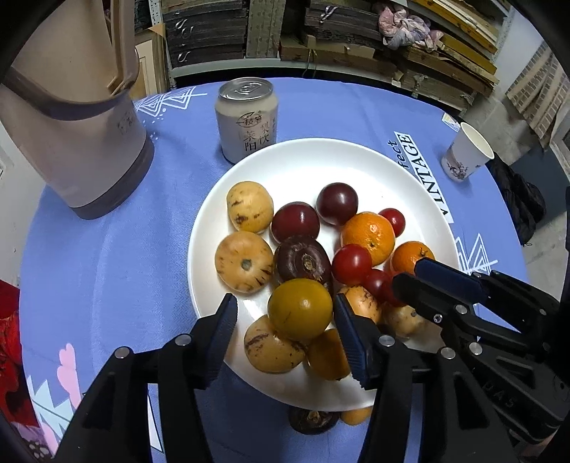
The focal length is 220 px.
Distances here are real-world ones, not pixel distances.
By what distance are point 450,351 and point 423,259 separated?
0.086 m

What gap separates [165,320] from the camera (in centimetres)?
16.6

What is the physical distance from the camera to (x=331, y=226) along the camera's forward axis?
208 millimetres

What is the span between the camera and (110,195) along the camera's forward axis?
193 millimetres

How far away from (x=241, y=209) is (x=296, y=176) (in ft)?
0.290

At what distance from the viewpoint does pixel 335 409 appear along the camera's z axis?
0.119 m

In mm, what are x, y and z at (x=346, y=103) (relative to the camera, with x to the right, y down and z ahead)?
(102, -236, 309)

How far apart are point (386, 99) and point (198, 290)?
46.0 centimetres

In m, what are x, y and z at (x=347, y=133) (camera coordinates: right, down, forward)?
(0.088, -0.155, 0.276)

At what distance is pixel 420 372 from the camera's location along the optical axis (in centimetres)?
5.9

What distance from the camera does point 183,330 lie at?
164 mm

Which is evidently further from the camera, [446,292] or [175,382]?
[446,292]

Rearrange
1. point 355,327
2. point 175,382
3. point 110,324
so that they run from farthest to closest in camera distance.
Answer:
point 110,324
point 355,327
point 175,382

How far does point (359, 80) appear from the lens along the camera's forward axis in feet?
2.936

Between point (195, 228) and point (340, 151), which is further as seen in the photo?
point (340, 151)

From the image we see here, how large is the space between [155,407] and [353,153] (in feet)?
1.087

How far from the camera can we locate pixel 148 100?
0.920ft
